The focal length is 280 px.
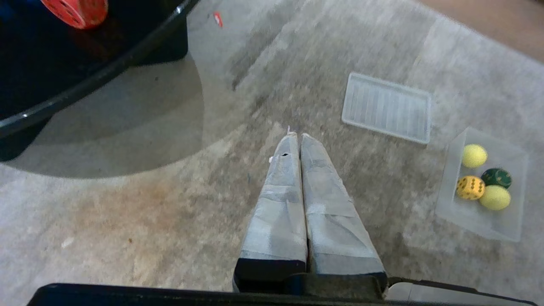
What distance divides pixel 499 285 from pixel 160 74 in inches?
43.17

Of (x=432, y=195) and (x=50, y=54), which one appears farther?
(x=432, y=195)

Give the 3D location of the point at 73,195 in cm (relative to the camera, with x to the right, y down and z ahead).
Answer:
(-50.6, 9.8, 68.5)

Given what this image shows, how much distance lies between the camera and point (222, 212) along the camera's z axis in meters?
0.70

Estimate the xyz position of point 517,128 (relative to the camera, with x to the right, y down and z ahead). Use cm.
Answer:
(78.0, -9.0, 86.6)

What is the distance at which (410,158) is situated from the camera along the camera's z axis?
797mm

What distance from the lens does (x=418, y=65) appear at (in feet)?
3.03

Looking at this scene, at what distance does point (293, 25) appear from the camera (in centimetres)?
93.7

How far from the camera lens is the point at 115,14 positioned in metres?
0.33

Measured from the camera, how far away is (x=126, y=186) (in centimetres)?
70.4

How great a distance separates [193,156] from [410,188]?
610mm

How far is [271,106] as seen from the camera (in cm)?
81.9

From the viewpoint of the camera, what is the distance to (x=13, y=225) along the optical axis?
25.66 inches

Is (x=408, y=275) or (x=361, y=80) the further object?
(x=361, y=80)

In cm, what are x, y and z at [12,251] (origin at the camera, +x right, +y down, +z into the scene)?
(-60.9, 22.1, 63.1)

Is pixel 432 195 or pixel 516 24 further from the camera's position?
pixel 516 24

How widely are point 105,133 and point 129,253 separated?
33.6 centimetres

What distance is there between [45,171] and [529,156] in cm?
138.8

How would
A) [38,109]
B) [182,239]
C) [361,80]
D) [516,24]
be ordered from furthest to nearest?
[516,24], [361,80], [182,239], [38,109]

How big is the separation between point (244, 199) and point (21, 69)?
512mm

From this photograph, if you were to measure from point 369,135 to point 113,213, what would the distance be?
72.9 cm

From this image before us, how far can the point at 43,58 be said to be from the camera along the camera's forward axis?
0.30 m

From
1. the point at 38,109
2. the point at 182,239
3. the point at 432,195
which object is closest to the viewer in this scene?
the point at 38,109
